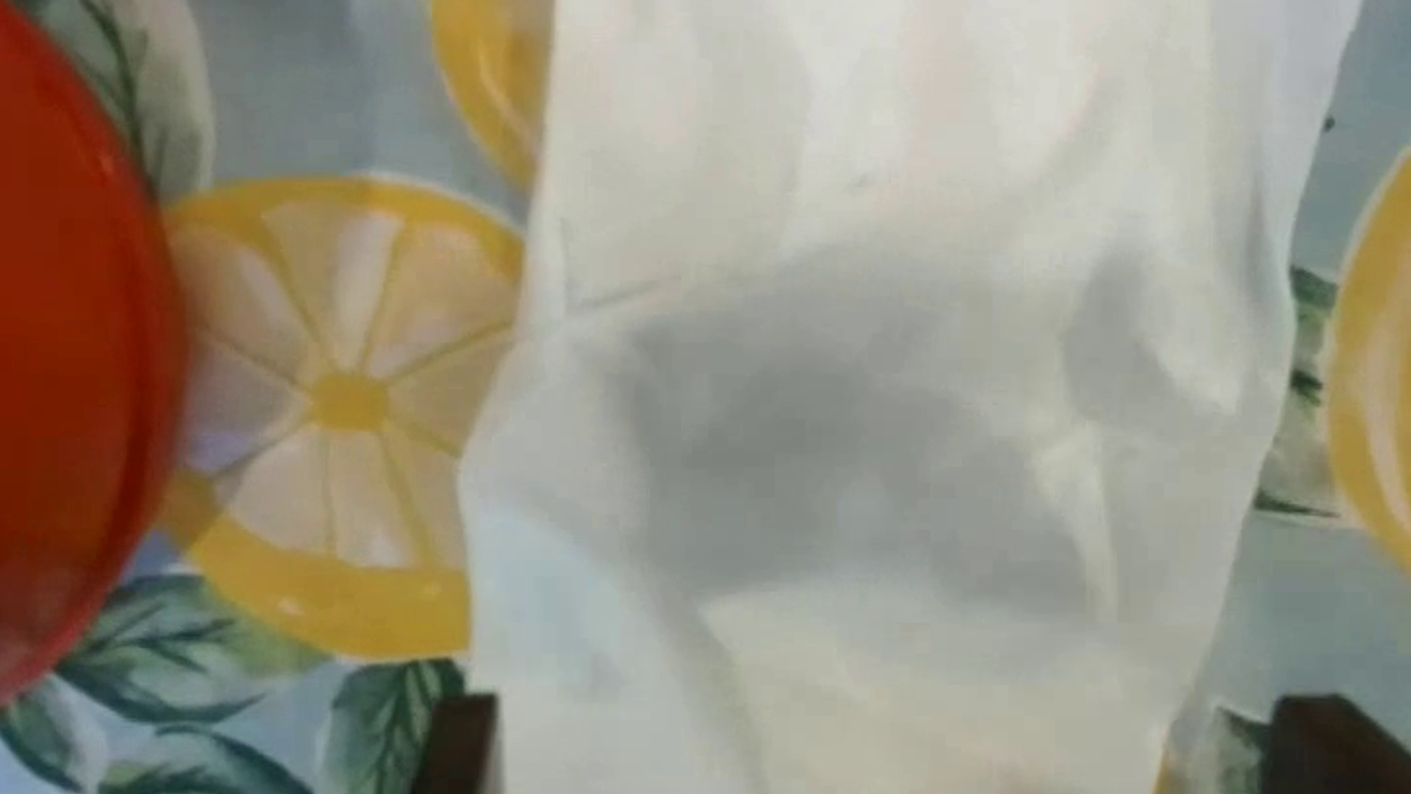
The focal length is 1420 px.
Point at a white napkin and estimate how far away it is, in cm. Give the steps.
Location: (865, 452)
Edges: (505, 370), (1252, 480)
Size in the image = √((1252 − 505)² + (480 − 370)²) = 755 px
Physical size ≈ 9.9 cm
Depth = focal length × physical size ÷ size in the image = 1420 × 9.9 ÷ 755 = 18.6 cm
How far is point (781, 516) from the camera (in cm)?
20.6
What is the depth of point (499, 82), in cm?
19.6
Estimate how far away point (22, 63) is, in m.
0.173
